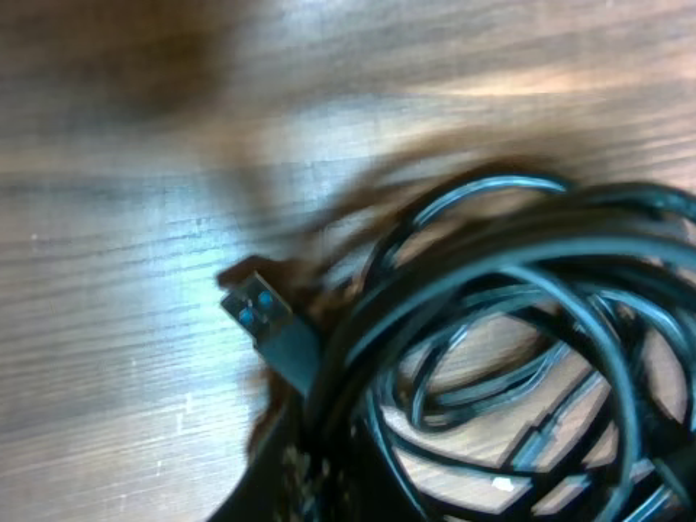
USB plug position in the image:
(x=264, y=315)
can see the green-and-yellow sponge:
No
